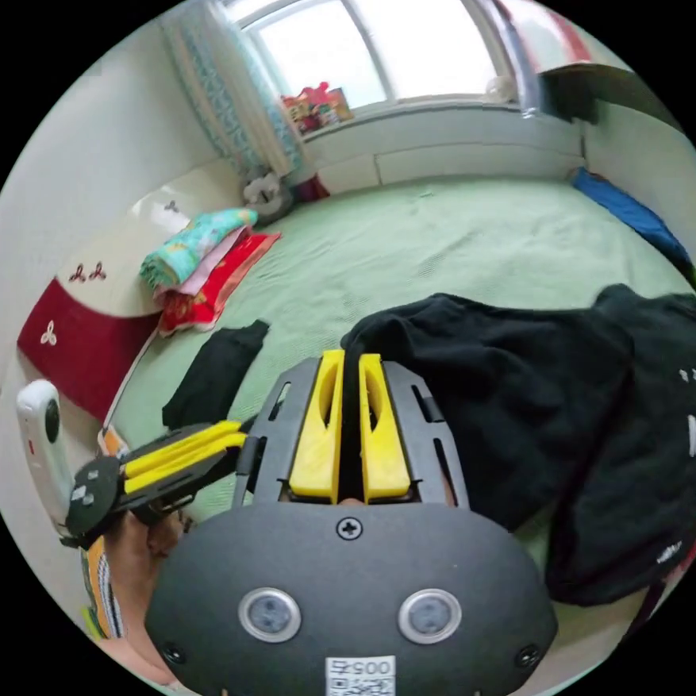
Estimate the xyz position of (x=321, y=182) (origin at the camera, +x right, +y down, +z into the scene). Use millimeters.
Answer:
(-193, -1121, 1279)

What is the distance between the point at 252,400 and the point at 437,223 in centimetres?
75.2

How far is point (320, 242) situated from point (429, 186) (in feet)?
2.354

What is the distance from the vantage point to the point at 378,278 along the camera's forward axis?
526 mm

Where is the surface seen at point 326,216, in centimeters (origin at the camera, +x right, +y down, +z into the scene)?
(-11.6, -68.1, 104.3)

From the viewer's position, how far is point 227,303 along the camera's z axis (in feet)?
2.590

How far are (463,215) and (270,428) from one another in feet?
2.842

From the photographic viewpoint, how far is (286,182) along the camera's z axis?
1.287 metres

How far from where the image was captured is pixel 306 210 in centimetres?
126.0

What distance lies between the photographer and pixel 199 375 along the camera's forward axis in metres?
0.497

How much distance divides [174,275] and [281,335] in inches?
22.72

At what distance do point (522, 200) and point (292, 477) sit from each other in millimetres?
1135

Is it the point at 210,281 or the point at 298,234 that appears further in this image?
the point at 298,234

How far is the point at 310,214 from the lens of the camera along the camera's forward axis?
116.6 cm

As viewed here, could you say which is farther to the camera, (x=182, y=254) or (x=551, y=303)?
(x=182, y=254)

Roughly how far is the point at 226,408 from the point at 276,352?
16.4 cm

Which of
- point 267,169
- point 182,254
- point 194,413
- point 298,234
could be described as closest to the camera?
point 194,413

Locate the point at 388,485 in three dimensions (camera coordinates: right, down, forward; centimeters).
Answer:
(1.2, 4.1, 5.8)

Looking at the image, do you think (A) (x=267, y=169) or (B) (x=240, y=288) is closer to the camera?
(B) (x=240, y=288)

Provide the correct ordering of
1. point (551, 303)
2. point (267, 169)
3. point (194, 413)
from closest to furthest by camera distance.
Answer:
1. point (551, 303)
2. point (194, 413)
3. point (267, 169)

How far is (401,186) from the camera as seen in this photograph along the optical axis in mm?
1077

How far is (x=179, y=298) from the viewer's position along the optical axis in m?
0.764

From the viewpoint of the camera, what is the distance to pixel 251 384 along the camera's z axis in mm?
452
